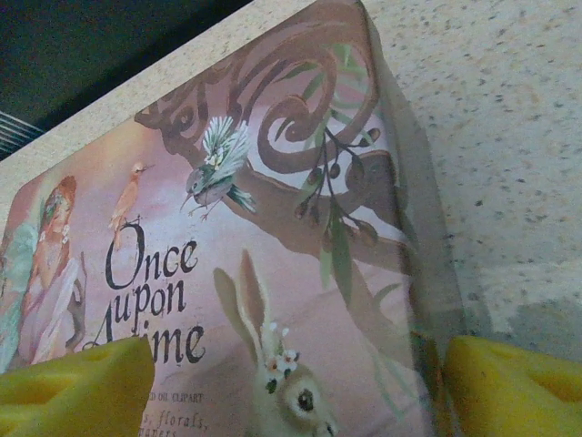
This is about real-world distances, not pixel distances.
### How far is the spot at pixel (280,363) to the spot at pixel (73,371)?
4.4 cm.

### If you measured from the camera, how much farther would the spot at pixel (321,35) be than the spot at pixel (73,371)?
3.5 cm.

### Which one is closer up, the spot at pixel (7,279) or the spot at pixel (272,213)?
The spot at pixel (272,213).

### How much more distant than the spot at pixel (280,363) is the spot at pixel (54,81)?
32.3 cm.

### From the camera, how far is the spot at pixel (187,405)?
10.0 cm.

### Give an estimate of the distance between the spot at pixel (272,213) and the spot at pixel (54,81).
44.2 cm.

